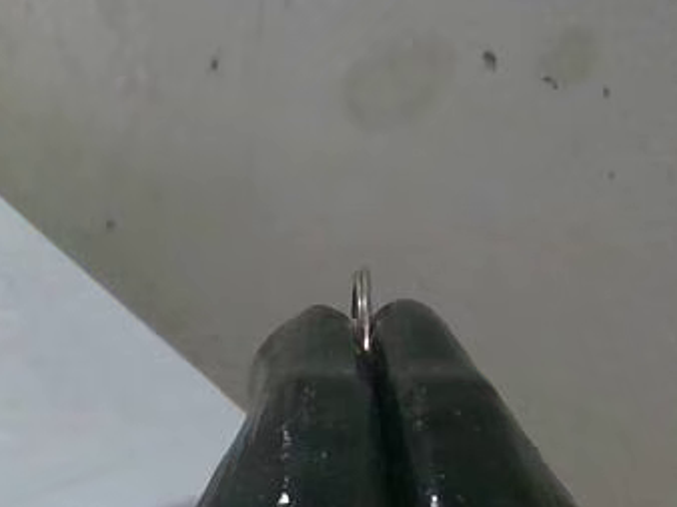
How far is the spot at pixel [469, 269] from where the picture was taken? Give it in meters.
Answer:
0.411 m.
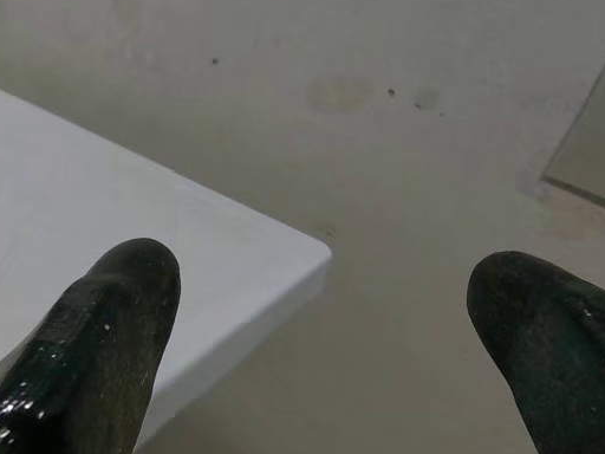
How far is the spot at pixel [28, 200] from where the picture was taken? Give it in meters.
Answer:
0.423 m.
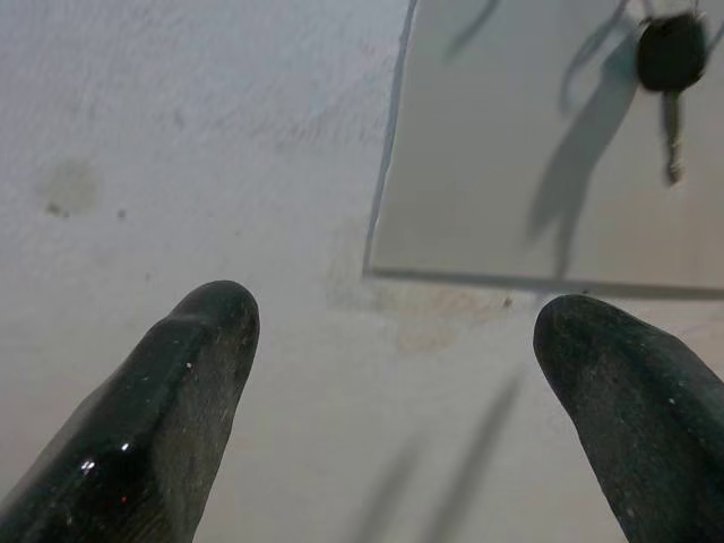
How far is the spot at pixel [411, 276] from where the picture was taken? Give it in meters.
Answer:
0.248 m.
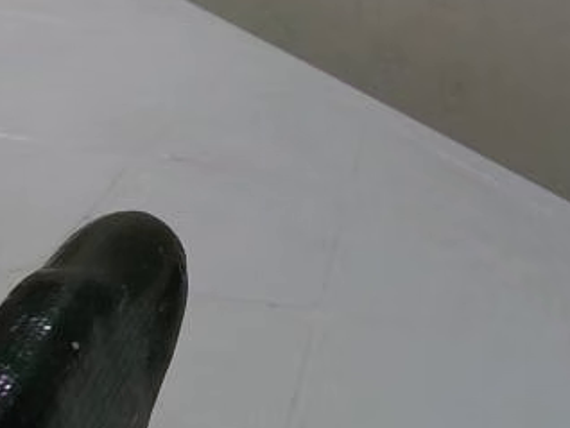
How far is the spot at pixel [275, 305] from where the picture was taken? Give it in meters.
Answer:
0.308 m.
